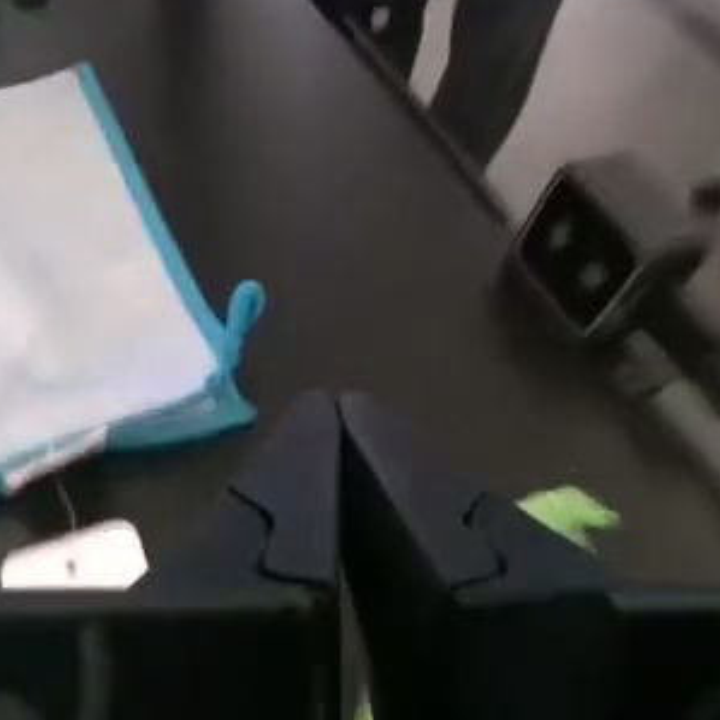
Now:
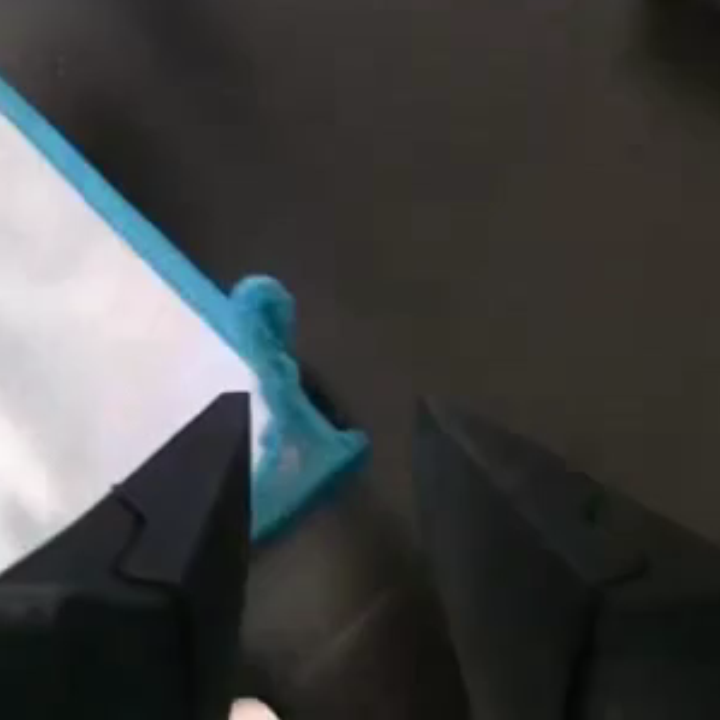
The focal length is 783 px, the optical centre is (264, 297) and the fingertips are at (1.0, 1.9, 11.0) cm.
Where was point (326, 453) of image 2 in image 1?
[231, 412]
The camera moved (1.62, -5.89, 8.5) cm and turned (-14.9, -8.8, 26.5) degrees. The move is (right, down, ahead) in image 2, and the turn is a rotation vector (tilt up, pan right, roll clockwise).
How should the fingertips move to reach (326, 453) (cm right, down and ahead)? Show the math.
In image 1: (231, 412)
Lens distortion: small
Corrected for the turn = (231, 412) rotated by (14.9, 8.8, -26.5) degrees = (356, 189)
Parallax in y = 189 - 453 = -264 px
Pixels from centre = 189 - 297 = -108 px
Depth = (focal length · move down - pixels from centre · move ahead) / parallax = (783 · (-5.89) - (-108) · 8.5) / (-264) = (-4611.87 - (-918)) / (-264) = -3693.87 / (-264) = 14.0 cm
Right of the camera = (x - centre x) · depth / focal length = (326 - 264) · 14.0 / 783 = 1.1 cm
Down from the camera = (y - centre y) · depth / focal length = (453 - 297) · 14.0 / 783 = 2.8 cm
Offset = (right, down, depth) - fingertips = (1.1, 2.8, 14.0) - (1.0, 1.9, 11.0) = (0.1, 0.9, 3.0) cm
Is that point where the fingertips would close? no
